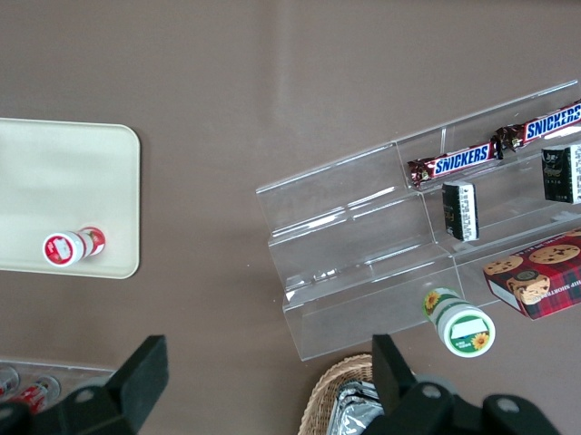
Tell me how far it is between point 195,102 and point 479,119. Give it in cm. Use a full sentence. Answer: The actual distance between point 195,102 and point 479,119 is close to 43.7 cm.
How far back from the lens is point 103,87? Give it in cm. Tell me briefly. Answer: By my estimate, point 103,87 is 57.5 cm from the camera.
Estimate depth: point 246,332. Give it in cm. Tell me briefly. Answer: The distance between the lens and point 246,332 is 61.6 cm.
